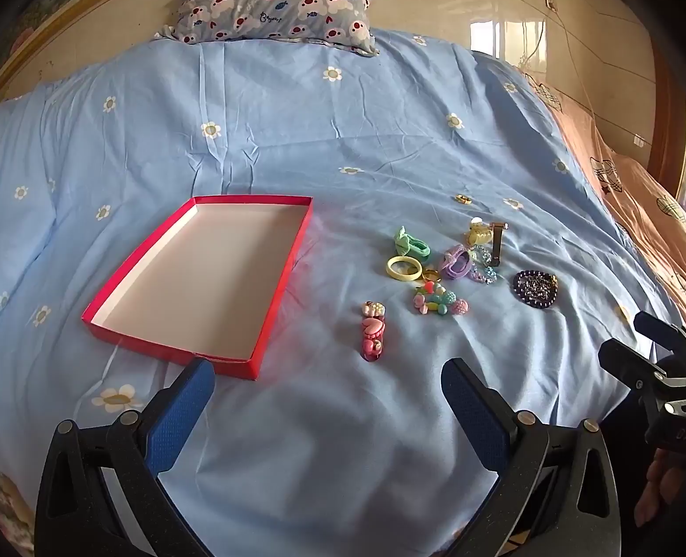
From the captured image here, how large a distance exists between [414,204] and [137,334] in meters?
0.40

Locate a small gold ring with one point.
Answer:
(463, 199)

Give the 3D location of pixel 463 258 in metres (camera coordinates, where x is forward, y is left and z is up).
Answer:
(0.296, -0.142, 0.024)

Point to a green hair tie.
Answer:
[410, 244]

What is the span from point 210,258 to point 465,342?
11.74 inches

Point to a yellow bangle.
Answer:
(403, 268)

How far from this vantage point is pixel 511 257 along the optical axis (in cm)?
31.0

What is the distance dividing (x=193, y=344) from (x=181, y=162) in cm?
47.2

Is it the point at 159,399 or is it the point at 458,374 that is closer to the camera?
the point at 159,399

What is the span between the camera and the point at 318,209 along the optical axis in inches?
16.03

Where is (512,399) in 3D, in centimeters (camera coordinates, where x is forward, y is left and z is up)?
(15.4, -12.4, -8.6)

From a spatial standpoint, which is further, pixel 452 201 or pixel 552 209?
pixel 552 209

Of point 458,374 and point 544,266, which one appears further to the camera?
point 544,266

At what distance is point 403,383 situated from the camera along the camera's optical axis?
7.22 inches

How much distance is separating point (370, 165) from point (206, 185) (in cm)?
34.5

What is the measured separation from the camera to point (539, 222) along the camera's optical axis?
387mm

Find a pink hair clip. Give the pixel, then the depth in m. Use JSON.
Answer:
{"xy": [373, 330], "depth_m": 0.215}

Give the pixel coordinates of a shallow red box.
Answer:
(270, 301)

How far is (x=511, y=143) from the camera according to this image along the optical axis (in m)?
0.58

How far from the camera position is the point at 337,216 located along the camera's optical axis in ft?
1.28

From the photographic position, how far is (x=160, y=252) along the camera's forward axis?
31.7cm

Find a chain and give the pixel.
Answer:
(535, 288)

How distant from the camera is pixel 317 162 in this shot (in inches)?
21.03
